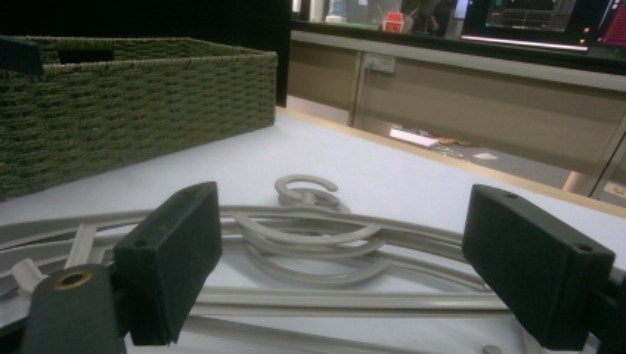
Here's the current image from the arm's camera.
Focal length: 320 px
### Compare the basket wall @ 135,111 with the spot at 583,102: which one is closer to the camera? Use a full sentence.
Of the basket wall @ 135,111 and the spot at 583,102, the lower depth value goes to the basket wall @ 135,111.

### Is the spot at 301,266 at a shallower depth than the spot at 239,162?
Yep.

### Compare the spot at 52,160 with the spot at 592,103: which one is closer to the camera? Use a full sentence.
Of the spot at 52,160 and the spot at 592,103, the camera is closer to the spot at 52,160.

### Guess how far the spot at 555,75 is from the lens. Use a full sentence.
The camera's distance to the spot at 555,75 comes out to 101.0 cm.

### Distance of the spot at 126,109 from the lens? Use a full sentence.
The distance from the camera to the spot at 126,109 is 36.9 cm.

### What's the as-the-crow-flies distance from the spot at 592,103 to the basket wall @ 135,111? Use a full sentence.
The 3D distance between the spot at 592,103 and the basket wall @ 135,111 comes to 136.4 cm.

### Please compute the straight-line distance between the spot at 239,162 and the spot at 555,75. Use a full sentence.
distance from the spot at 239,162 to the spot at 555,75 is roughly 109.1 cm

